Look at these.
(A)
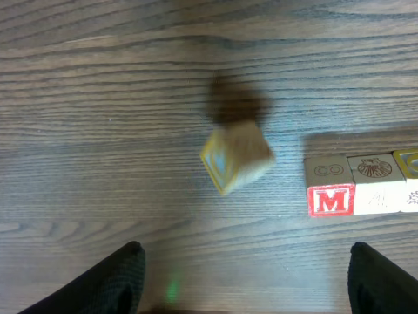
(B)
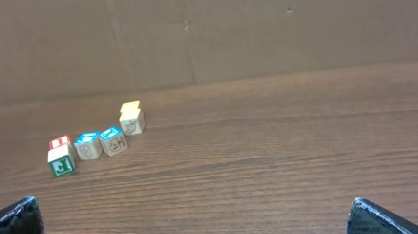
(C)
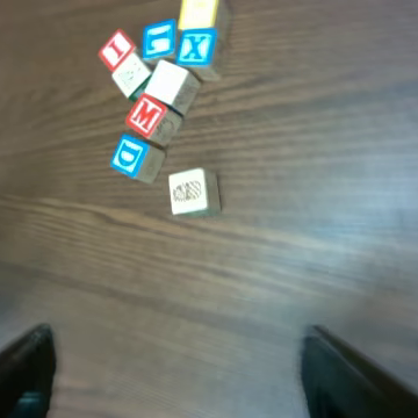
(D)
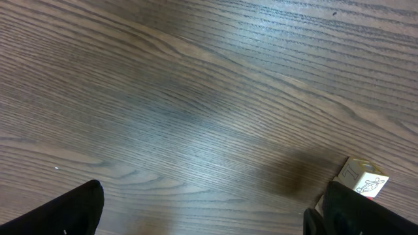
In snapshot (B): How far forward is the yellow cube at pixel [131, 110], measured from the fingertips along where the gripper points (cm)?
Roughly 40.1 cm ahead of the tips.
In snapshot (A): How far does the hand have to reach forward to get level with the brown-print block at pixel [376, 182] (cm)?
Something like 8.3 cm.
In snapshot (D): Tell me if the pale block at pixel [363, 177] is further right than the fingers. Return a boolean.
True
